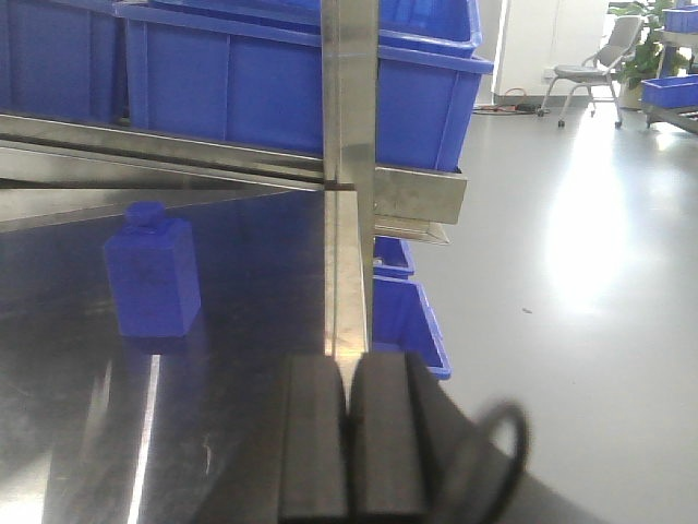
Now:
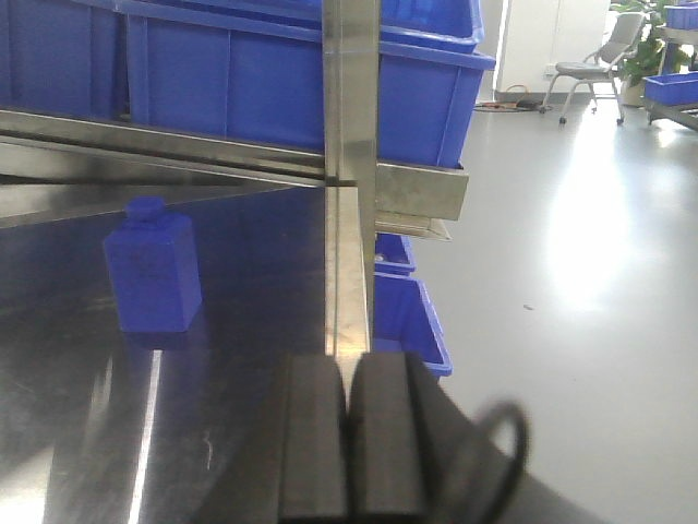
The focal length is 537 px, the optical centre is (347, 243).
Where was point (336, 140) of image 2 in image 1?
[335, 143]
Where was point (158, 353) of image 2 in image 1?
[157, 357]
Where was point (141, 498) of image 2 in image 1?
[140, 503]
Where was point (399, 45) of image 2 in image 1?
[398, 49]
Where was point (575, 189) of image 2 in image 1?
[574, 192]
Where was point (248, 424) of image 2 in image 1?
[247, 428]
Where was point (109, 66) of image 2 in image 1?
[108, 70]
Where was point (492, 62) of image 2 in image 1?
[490, 66]
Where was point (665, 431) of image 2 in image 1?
[665, 434]
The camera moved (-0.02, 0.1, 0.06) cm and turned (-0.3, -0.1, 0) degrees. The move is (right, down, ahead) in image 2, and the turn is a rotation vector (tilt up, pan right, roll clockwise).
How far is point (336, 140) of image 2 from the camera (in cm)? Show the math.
In image 1: (335, 143)
Lens distortion: small
Without the rotation = (335, 143) rotated by (0.3, 0.1, 0) degrees = (336, 140)
Parallax in x = 336 - 336 = 0 px, too small to triangulate
Depth by eye ~ 63.8 cm
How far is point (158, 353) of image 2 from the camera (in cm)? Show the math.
In image 1: (157, 357)
Lens distortion: small
Without the rotation = (157, 357) rotated by (0.3, 0.1, 0) degrees = (158, 354)
Parallax in y = 354 - 353 = 1 px, too small to triangulate
Depth by eye ~ 34.4 cm
